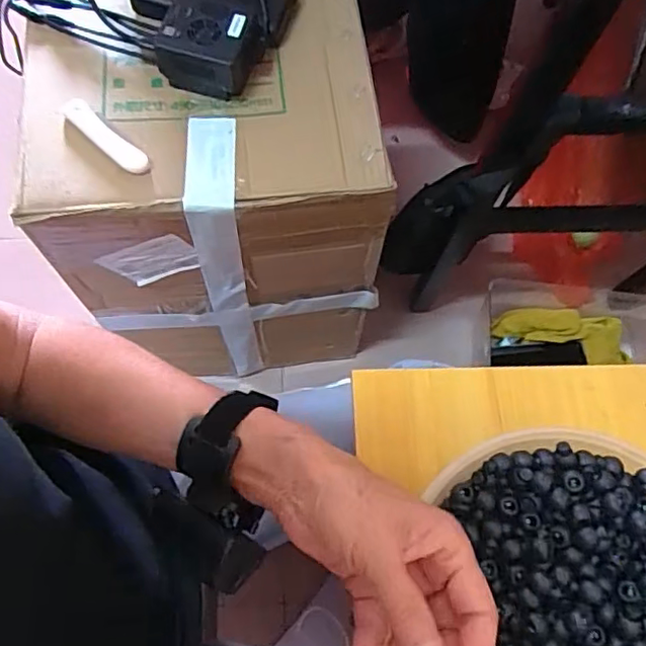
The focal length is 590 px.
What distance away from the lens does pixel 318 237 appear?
59.5 cm

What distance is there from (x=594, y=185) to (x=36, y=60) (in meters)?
0.852

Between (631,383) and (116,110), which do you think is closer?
(631,383)

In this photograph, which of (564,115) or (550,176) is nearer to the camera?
(564,115)

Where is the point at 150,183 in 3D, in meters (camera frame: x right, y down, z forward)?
(-0.150, -0.121, 0.516)

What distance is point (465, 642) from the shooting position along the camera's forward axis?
10.61 inches

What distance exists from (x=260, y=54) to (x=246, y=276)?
0.224m

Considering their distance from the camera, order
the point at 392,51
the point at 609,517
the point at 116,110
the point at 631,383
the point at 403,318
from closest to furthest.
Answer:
the point at 609,517
the point at 631,383
the point at 116,110
the point at 403,318
the point at 392,51

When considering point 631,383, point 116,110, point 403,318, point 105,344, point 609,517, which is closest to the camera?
point 105,344

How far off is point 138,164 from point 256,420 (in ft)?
0.987

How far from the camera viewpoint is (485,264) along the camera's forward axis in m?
1.052

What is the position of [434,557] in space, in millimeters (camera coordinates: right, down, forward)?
(54, 112, 284)

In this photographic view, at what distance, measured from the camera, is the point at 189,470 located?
32.5cm

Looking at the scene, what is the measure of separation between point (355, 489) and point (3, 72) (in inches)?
49.61

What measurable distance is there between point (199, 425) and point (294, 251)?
328 millimetres

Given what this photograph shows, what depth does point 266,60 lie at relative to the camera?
0.567 metres

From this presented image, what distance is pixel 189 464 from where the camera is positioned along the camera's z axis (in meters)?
0.324

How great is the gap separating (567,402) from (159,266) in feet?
1.331

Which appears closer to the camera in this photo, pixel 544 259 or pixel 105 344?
pixel 105 344

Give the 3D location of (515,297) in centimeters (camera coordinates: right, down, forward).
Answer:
(31.7, -4.2, 97.6)

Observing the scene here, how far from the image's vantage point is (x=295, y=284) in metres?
0.691

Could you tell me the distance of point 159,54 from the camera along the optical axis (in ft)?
1.705

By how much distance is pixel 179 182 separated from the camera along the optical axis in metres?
0.519
